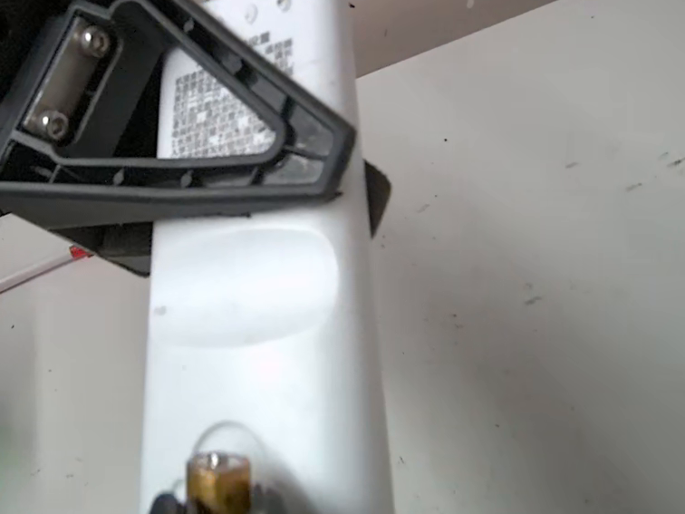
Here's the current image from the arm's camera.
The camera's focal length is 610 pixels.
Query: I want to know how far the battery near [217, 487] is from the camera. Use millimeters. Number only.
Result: 96
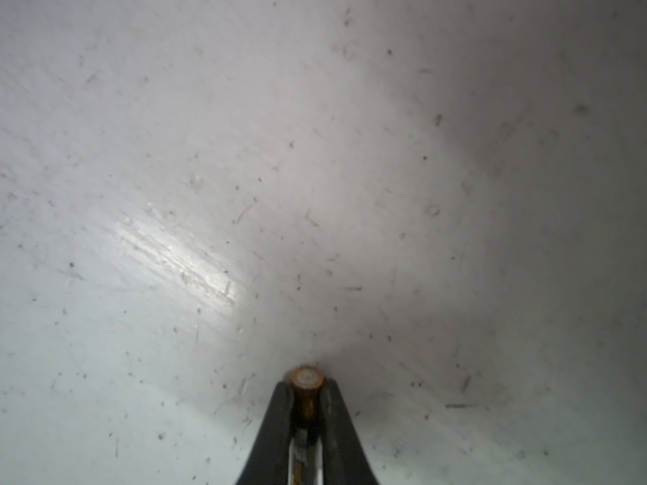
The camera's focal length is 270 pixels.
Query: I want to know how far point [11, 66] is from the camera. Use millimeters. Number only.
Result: 68
